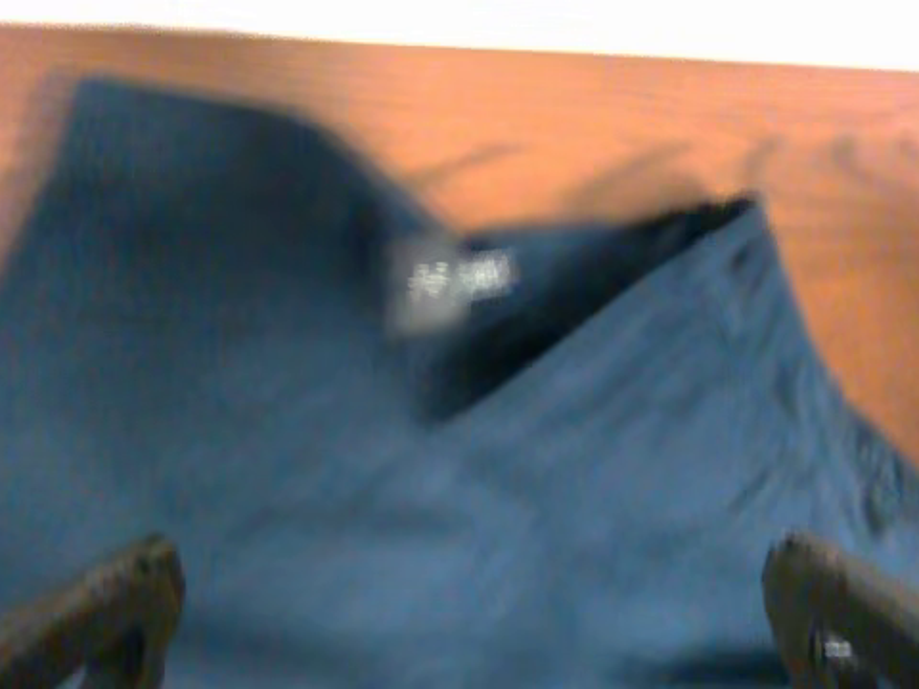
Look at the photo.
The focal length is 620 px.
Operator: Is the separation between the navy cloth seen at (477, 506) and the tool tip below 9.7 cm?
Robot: No.
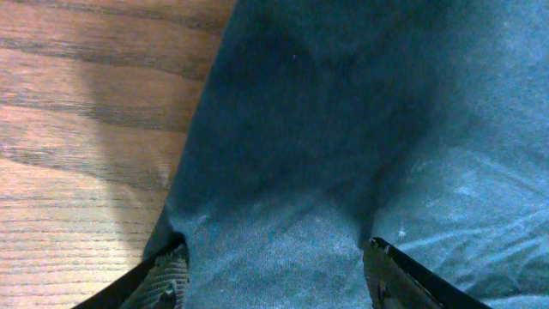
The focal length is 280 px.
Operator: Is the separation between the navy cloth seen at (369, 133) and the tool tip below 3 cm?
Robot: No.
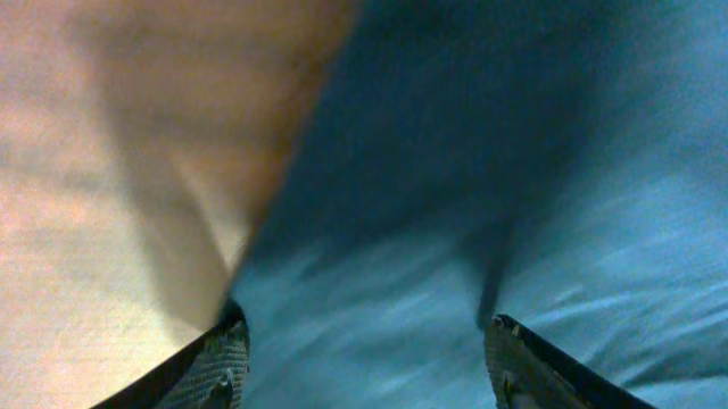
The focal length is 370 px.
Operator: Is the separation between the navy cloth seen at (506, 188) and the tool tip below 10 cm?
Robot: Yes.
